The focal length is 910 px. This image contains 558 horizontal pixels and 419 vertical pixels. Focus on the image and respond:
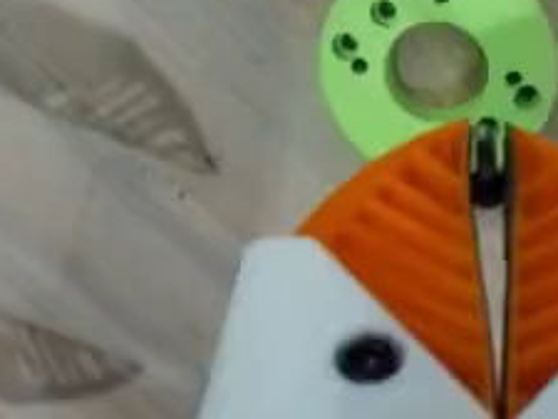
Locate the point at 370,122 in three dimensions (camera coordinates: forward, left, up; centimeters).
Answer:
(34.4, -3.5, 3.3)

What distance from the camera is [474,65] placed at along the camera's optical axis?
0.338m

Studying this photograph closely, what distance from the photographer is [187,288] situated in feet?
1.350

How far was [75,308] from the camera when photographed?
0.429 metres

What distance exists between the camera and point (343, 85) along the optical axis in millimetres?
342

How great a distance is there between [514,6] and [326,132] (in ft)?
0.313

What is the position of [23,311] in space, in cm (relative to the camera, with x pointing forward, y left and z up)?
(43.6, 10.8, -4.3)

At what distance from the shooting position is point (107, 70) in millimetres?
380

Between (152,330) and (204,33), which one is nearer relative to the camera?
(204,33)

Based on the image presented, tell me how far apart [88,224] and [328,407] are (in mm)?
307

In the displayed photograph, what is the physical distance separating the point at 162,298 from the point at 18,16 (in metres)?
0.131

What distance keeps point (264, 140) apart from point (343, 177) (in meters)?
0.035

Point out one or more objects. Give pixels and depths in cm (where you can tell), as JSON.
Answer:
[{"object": "lime-green disc", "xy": [437, 58], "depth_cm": 34.1}, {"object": "thin dark screw", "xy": [487, 172]}]

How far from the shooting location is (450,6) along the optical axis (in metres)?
0.315

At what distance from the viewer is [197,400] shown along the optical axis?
17.06 inches

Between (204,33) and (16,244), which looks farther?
(16,244)

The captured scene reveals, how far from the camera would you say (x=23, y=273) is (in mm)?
428

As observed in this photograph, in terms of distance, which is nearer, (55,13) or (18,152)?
(55,13)
